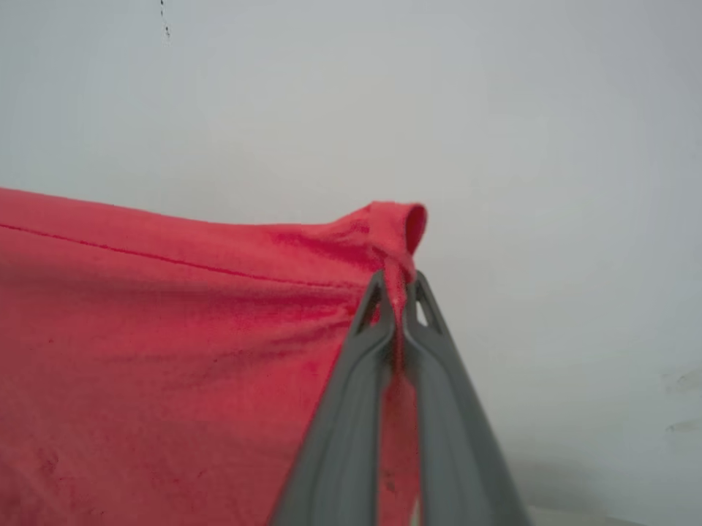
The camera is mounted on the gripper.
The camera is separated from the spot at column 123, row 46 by 17 inches.
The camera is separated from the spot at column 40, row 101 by 19 inches.
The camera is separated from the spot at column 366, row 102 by 15 inches.
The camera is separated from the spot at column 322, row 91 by 15 inches.
